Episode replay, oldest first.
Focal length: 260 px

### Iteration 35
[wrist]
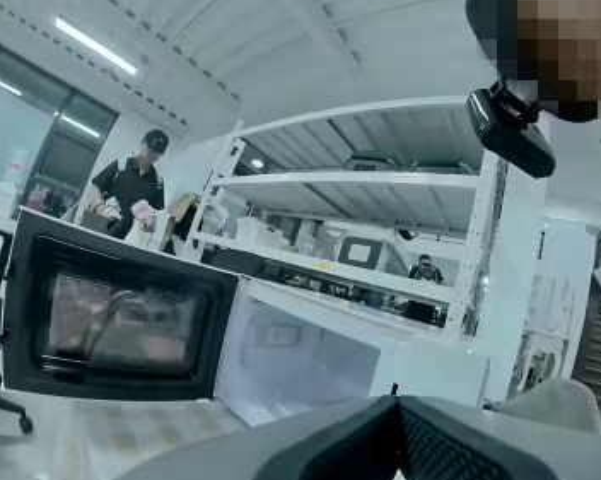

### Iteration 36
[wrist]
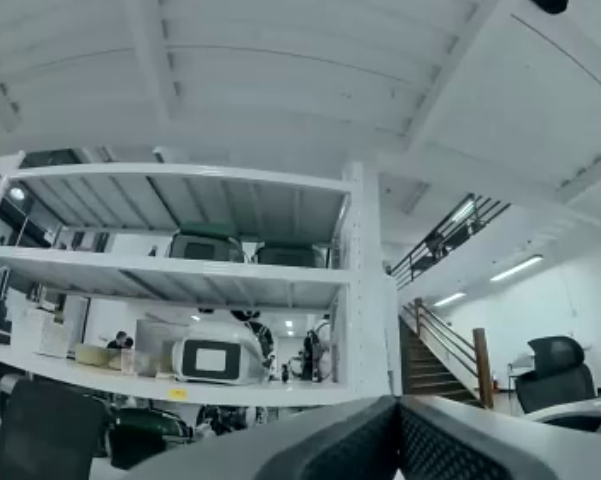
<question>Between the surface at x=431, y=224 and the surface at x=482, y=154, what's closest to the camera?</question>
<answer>the surface at x=482, y=154</answer>
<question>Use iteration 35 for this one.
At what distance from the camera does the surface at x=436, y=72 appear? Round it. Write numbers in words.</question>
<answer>one hundred seventy-eight centimetres</answer>
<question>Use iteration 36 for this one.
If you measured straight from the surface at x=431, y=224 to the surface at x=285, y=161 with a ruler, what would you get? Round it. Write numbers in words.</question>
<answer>three hundred ninety-two centimetres</answer>
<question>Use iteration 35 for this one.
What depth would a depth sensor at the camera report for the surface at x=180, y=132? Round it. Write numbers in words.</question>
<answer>four hundred sixty-nine centimetres</answer>
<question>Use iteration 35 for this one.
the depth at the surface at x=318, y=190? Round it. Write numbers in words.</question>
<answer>one hundred forty-nine centimetres</answer>
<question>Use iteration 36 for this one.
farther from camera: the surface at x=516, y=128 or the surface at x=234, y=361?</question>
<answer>the surface at x=516, y=128</answer>
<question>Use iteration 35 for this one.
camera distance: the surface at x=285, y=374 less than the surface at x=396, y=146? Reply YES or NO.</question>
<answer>YES</answer>
